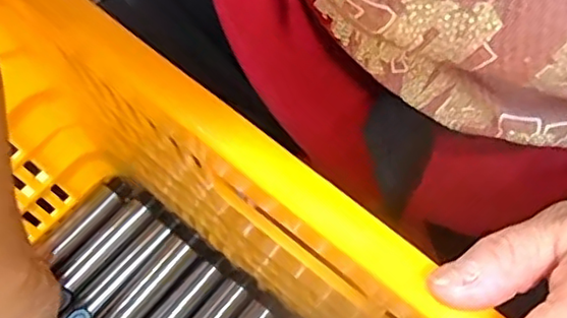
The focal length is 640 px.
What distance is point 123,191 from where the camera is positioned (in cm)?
51.8

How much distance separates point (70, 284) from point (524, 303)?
1.212 ft

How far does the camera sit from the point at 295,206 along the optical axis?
259 millimetres

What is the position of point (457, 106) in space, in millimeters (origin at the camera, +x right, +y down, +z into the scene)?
(69, -20, 256)

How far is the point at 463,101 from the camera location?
25.2 centimetres

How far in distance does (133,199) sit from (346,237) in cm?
30.2

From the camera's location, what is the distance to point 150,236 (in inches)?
19.85

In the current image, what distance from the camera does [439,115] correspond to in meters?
0.265

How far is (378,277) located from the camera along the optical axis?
0.246 meters

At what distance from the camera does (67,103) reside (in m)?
0.421

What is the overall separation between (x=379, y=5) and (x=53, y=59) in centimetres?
21.6

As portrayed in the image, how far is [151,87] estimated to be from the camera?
276mm

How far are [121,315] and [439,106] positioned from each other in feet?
1.017

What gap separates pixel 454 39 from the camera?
0.581ft

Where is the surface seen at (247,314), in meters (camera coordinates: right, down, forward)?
(-0.027, 0.118, 0.477)

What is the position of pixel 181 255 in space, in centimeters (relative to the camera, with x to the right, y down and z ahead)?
(-7.7, 7.4, 48.6)
